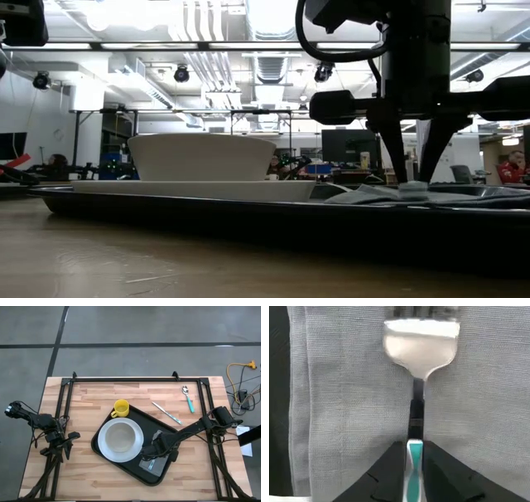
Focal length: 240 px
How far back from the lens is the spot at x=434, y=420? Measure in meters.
0.109 metres
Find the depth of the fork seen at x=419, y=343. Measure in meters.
0.095 metres
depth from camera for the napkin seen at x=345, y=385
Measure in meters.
0.109 metres
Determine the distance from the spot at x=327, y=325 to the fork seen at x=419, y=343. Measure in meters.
0.040 metres
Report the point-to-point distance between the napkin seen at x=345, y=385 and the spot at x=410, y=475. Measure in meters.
0.049 metres
